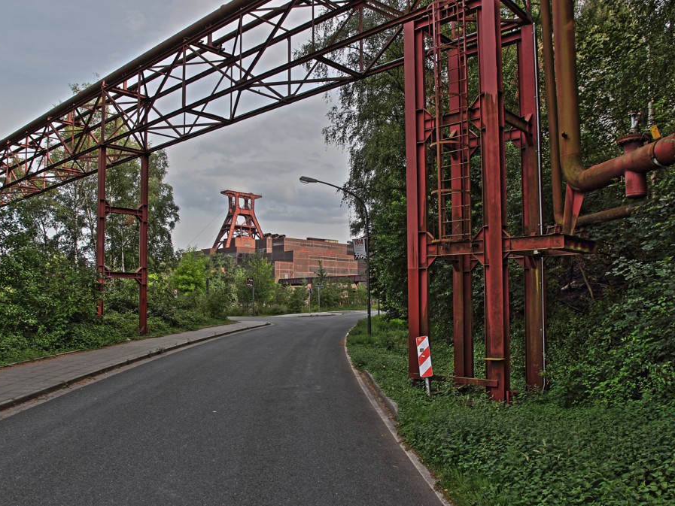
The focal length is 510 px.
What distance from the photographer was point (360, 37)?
12014 millimetres

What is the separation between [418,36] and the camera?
9.34 metres

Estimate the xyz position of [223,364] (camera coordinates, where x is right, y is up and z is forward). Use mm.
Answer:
(-3021, -2944, 13414)

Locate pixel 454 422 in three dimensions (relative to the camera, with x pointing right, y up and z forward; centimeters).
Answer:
(134, -194, 581)

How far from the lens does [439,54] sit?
861 cm

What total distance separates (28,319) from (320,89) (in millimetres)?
10571

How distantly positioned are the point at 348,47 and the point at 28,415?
18.7 meters

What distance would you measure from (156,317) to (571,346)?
19475 mm

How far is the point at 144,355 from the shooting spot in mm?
14740

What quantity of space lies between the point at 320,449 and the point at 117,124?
23057 millimetres

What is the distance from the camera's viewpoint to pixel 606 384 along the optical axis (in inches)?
268

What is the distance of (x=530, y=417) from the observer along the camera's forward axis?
6014 mm

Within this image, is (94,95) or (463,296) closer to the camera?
(463,296)

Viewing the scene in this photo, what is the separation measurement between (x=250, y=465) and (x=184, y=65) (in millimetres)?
13638

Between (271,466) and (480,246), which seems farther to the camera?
(480,246)

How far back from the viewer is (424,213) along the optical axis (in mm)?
8778

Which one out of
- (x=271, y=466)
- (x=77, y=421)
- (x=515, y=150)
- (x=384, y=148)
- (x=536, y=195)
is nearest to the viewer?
(x=271, y=466)

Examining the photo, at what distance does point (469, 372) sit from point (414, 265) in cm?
202

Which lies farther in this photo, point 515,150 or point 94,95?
point 94,95

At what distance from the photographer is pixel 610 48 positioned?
36.0 ft

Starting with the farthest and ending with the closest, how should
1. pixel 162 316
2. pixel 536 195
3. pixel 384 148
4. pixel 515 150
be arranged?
1. pixel 162 316
2. pixel 384 148
3. pixel 515 150
4. pixel 536 195

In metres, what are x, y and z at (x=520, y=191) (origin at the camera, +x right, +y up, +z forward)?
(4.19, 1.41, 11.60)

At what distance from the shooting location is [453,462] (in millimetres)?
5099
